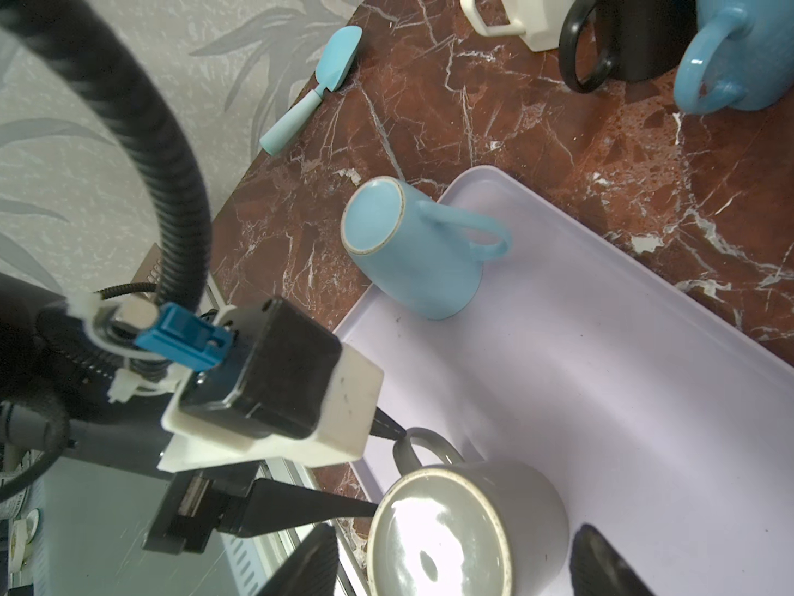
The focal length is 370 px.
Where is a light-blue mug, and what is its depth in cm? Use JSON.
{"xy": [410, 246], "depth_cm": 25.5}
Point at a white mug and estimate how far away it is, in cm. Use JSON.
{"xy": [468, 537], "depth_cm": 16.3}
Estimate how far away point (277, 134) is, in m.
0.511
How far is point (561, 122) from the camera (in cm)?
33.2
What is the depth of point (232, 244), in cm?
54.3
